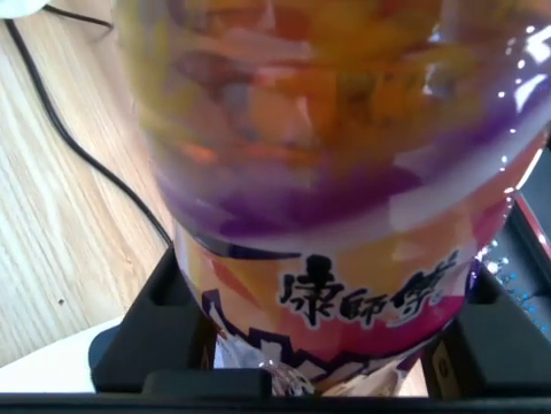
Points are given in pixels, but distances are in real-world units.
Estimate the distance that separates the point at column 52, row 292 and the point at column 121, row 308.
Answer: 51 millimetres.
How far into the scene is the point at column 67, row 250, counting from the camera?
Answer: 241 millimetres.
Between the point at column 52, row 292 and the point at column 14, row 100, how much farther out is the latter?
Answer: 50 millimetres.
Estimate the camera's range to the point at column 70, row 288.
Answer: 227 millimetres.
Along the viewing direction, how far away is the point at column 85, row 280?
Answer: 241 millimetres.
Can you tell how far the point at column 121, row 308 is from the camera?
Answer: 256 millimetres.
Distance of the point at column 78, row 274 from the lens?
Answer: 239 millimetres.
